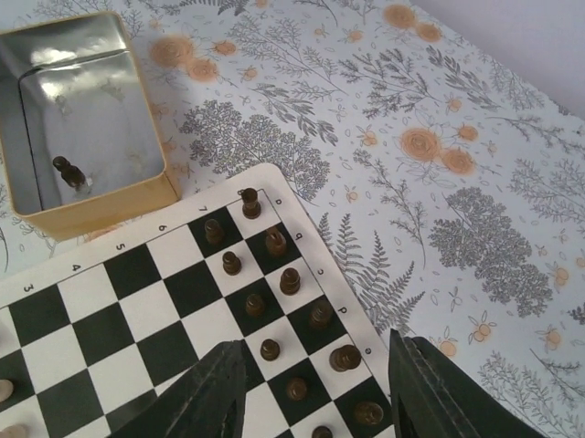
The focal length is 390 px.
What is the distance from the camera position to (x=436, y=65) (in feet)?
1.414

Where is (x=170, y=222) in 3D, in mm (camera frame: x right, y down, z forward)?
(-106, 3, 349)

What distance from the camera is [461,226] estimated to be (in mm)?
355

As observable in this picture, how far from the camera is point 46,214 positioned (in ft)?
0.977

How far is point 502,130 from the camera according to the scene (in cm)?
39.9

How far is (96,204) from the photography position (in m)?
0.305

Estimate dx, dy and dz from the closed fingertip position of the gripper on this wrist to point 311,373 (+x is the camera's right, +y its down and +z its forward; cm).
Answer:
(0.7, 8.5, 20.7)

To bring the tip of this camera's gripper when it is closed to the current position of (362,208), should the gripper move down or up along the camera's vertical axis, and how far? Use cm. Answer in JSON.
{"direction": "up", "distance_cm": 4.4}

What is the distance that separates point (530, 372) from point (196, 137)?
361 millimetres

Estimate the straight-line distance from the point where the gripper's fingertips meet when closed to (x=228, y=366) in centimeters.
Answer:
2.6

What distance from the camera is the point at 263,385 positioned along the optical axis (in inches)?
11.74

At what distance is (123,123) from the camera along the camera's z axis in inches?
15.27

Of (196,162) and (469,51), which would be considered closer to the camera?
(196,162)

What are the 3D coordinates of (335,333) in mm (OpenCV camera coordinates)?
(35, 93, 315)

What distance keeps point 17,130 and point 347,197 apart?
30.1cm

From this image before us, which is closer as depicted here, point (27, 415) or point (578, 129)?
point (27, 415)

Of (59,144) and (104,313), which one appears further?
(59,144)

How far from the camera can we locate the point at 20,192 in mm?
323

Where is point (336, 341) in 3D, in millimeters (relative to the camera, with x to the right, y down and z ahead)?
(36, 99, 312)

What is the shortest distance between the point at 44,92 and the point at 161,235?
198 mm

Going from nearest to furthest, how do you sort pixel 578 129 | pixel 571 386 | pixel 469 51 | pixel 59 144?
pixel 571 386, pixel 59 144, pixel 578 129, pixel 469 51

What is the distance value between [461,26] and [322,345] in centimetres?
40.0

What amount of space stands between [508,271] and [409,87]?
21.7cm

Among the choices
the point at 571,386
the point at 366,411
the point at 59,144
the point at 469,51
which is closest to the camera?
the point at 366,411

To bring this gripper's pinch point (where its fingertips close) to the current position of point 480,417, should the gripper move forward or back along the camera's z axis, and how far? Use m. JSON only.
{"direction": "back", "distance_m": 0.039}

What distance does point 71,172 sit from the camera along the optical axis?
1.158 feet

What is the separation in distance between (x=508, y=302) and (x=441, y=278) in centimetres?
6.2
